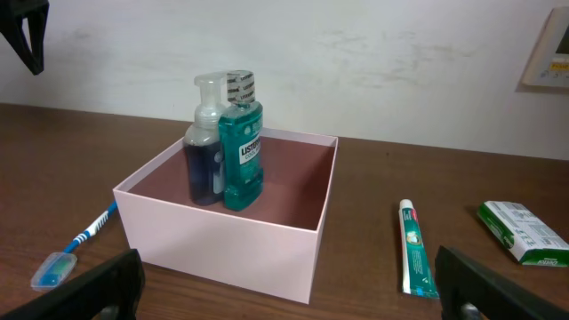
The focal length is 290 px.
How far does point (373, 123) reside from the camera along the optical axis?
1.975ft

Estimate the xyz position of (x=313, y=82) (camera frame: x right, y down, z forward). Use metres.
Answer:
(0.063, -0.155, 0.583)

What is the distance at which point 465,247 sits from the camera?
34.7cm

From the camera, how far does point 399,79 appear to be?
0.552 m

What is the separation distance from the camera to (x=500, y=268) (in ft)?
1.053

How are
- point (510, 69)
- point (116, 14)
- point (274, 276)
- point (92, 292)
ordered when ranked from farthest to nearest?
point (116, 14) > point (510, 69) > point (274, 276) > point (92, 292)

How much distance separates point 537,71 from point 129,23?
0.771 meters

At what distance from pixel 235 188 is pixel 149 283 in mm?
141

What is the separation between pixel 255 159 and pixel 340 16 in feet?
1.074

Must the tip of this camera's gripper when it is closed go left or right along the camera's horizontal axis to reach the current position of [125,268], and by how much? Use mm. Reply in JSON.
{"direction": "left", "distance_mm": 46}

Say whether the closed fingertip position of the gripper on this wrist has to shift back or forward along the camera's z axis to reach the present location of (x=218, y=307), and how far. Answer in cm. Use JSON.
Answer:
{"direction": "forward", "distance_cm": 17.2}

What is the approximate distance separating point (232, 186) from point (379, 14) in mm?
397

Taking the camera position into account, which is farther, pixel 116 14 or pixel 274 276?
pixel 116 14

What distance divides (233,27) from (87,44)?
0.335 meters

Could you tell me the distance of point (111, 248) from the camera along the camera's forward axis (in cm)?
32.4

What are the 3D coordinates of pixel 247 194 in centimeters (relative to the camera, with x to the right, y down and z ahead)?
(-4.6, 4.7, 38.5)

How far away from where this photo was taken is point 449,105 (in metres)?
0.558

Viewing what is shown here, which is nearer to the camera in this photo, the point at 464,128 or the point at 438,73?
the point at 438,73

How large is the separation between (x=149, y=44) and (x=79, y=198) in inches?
14.04

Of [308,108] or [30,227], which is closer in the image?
[30,227]

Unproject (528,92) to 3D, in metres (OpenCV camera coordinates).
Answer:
(0.452, -0.123, 0.523)

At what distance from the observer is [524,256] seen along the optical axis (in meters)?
0.318

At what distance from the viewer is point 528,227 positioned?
341 mm

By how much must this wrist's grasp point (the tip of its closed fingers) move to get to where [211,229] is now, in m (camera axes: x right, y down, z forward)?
(-0.062, 0.027, 0.157)

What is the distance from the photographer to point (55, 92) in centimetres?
69.3

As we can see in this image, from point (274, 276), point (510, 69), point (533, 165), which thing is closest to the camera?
point (274, 276)

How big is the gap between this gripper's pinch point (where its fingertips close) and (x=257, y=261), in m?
0.173
